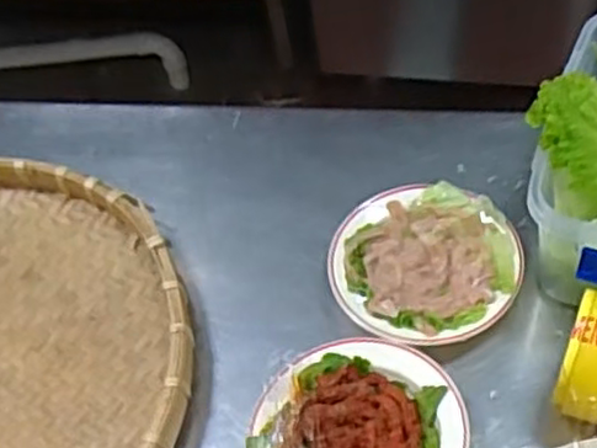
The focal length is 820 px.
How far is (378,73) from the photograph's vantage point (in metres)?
1.72

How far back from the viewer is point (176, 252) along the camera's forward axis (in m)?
0.72

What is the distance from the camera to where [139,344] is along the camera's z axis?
67.6 cm

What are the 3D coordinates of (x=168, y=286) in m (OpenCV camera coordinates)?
(-0.098, 0.050, 0.665)

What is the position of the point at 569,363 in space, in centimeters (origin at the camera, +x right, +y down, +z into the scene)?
(18.0, 9.2, 52.2)

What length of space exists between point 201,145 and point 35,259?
6.86 inches

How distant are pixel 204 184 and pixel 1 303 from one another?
0.630 feet

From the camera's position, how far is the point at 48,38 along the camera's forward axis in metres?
1.80

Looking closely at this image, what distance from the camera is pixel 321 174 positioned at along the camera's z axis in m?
0.75

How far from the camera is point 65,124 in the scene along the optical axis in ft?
2.69

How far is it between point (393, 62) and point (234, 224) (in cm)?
107.8

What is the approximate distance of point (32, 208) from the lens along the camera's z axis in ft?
2.51

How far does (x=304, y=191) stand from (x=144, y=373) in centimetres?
20.9

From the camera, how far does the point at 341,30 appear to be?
1614mm

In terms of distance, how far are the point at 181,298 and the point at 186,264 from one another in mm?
62

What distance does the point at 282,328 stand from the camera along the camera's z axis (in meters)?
0.67

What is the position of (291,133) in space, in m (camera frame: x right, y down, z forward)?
(-0.004, -0.082, 0.788)
